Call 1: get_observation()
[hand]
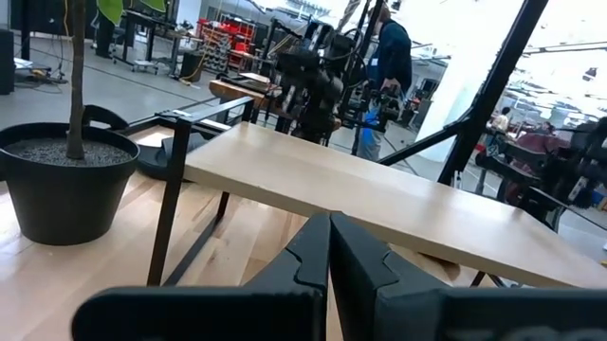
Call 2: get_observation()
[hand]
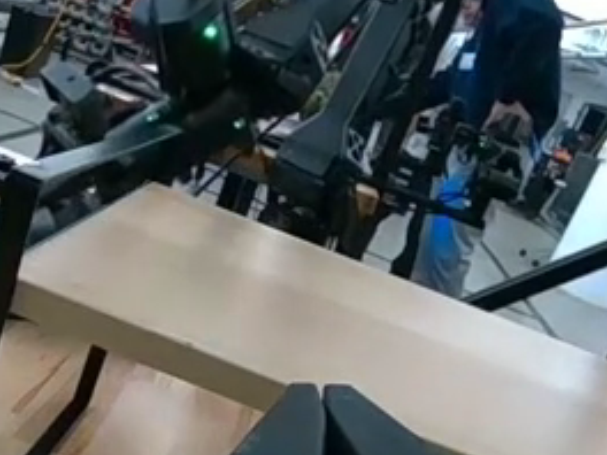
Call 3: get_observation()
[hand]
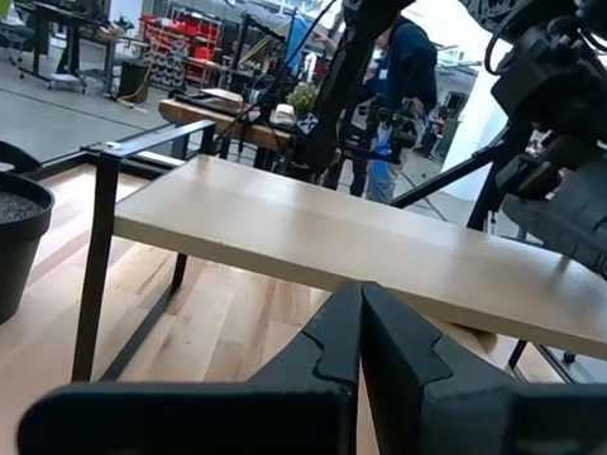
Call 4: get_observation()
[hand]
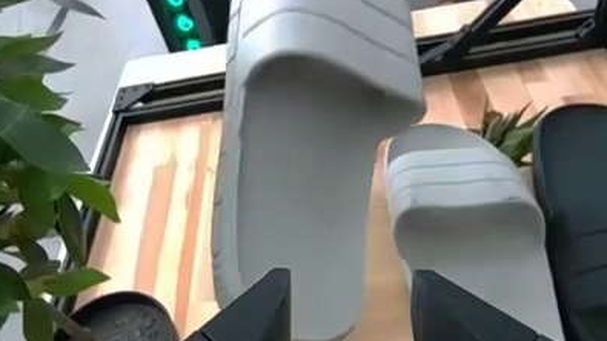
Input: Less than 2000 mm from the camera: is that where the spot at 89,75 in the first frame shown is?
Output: no
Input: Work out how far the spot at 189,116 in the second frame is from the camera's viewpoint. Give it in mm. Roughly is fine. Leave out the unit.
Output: 529
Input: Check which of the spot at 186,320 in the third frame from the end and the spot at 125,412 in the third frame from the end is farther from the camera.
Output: spot at 125,412 in the third frame from the end
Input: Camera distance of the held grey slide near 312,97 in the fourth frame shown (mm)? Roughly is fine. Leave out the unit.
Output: 248
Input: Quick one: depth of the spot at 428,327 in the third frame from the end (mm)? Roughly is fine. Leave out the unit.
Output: 373
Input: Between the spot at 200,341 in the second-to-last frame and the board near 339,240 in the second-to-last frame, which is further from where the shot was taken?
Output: spot at 200,341 in the second-to-last frame
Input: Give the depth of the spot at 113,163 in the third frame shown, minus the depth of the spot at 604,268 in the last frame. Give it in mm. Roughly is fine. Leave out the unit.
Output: -65
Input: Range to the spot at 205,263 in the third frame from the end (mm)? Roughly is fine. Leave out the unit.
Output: 322
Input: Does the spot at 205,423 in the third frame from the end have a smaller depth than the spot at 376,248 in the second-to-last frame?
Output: no
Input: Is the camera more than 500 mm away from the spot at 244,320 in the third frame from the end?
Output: no
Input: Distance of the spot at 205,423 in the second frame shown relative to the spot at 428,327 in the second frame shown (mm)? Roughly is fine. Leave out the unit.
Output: 193
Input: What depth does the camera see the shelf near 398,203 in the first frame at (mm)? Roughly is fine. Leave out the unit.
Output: 314
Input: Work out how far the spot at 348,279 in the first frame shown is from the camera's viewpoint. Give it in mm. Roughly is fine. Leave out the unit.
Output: 79
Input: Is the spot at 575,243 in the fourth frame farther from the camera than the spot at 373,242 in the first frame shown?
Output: yes
